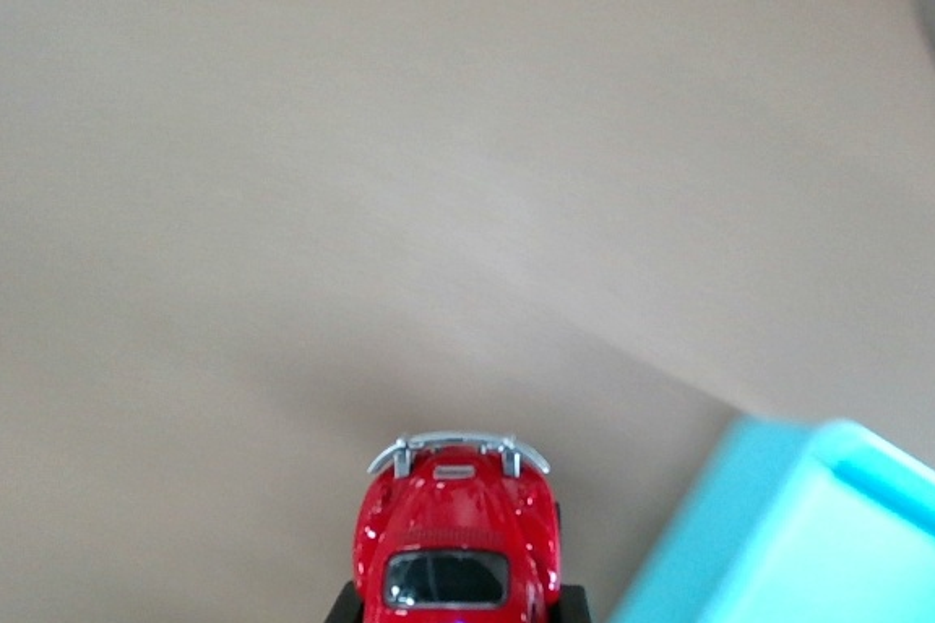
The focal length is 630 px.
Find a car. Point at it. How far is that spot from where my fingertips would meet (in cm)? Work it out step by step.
Where the fingertips would meet: pixel (469, 620), depth ≈ 16.4 cm
Car: pixel (458, 531), depth ≈ 13.2 cm
Forward = object depth - fingertip depth = 13.2 - 16.4 = -3.2 cm
Right of the fingertips ≈ 0.0 cm
Down from the fingertips ≈ -3.1 cm
Straight-line distance = √(forward² + right² + down²) = √((-3.2)² + 0.0² + (-3.1)²) = 4.5 cm
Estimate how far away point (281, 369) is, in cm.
33.9
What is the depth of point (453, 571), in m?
0.13
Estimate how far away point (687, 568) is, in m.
0.30
